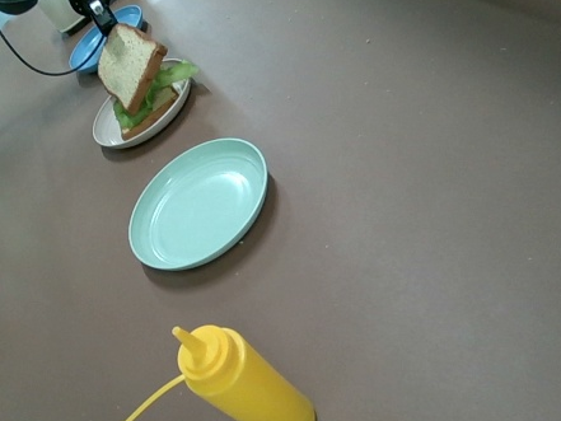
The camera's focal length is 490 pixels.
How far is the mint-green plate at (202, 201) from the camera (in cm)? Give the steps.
Physical size ~ 19.6 cm
Opposite edges: (142, 262), (256, 149)
Apparent size = sqrt((256 - 142)**2 + (262 - 149)**2) = 161 px
Depth = focal length * physical size / apparent size = 490 * 19.6 / 161 = 59.7 cm
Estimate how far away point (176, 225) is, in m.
0.630
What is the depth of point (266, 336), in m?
0.480
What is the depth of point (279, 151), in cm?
61.8
